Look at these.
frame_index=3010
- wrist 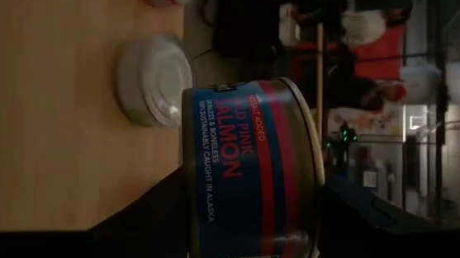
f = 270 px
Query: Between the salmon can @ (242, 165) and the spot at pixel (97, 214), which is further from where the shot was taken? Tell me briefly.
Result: The spot at pixel (97, 214) is deeper.
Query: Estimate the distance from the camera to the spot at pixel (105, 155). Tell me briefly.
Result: Estimated at 215 mm.
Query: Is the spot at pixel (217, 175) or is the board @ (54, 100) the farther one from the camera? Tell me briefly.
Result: The more distant is the board @ (54, 100).
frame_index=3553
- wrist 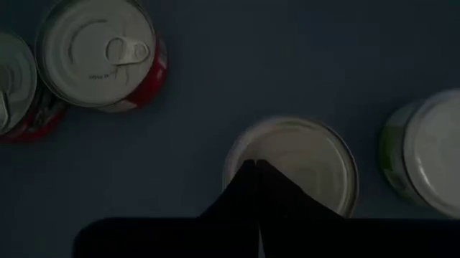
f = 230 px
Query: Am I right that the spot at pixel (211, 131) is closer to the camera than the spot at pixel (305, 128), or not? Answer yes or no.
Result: No.
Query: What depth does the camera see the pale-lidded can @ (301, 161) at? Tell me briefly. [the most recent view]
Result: 134 mm from the camera.
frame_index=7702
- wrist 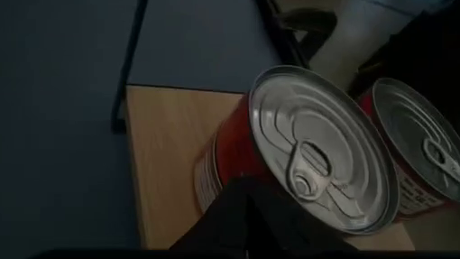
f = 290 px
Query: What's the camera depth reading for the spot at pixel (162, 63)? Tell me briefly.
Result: Depth: 270 mm.
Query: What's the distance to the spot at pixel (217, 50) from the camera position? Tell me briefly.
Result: Maybe 318 mm.
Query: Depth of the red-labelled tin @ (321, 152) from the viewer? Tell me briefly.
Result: Estimated at 139 mm.
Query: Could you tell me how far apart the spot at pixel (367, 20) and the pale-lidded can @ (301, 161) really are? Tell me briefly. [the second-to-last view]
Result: Somewhere around 139 mm.
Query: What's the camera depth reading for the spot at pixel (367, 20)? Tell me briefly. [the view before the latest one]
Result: Approximately 188 mm.
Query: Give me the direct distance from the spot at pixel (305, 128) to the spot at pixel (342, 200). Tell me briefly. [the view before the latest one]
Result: The distance is about 45 mm.
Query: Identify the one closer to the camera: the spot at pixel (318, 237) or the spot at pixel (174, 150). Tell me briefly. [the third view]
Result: The spot at pixel (318, 237).
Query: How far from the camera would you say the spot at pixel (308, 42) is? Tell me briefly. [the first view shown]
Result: Depth: 2543 mm.
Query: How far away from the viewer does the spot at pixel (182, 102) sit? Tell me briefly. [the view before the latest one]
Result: Maybe 189 mm.
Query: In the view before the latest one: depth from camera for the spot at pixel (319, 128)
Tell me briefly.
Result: I'd estimate 137 mm.
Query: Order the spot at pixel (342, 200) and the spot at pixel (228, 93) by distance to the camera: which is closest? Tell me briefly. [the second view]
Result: Looks like the spot at pixel (342, 200).
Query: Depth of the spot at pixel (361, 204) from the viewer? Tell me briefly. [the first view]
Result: Maybe 70 mm.
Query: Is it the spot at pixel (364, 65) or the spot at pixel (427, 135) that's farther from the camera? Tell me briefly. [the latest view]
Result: It would be the spot at pixel (364, 65).
